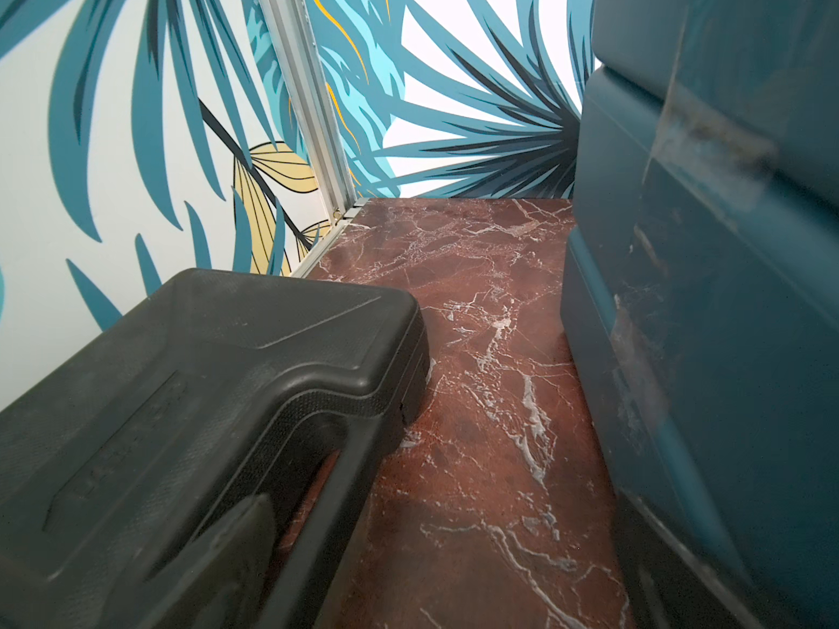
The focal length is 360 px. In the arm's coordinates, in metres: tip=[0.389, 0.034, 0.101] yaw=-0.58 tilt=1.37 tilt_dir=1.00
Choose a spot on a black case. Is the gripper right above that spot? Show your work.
Black case: at (111, 504)
Going straight down, the gripper lands at: (459, 614)
Offset right in the picture ~ -0.127 m
Offset up in the picture ~ 0.020 m
Picture right, in the arm's axes = (cos(yaw), sin(yaw)) = (cos(-0.58), sin(-0.58)) = (0.836, -0.548)
Picture up, in the arm's axes = (-sin(yaw), cos(yaw)) = (0.548, 0.836)
Move = offset right * picture right + offset up * picture up = -0.127 * (0.836, -0.548) + 0.020 * (0.548, 0.836) = (-0.095, 0.086) m
Goal = tip + move = (0.389, 0.034) + (-0.095, 0.086) = (0.294, 0.120) m
Length of the move = sqrt((-0.095)**2 + 0.086**2) = 0.128 m
Lined up (within 0.02 m)? 0.128 >= 0.02, so no
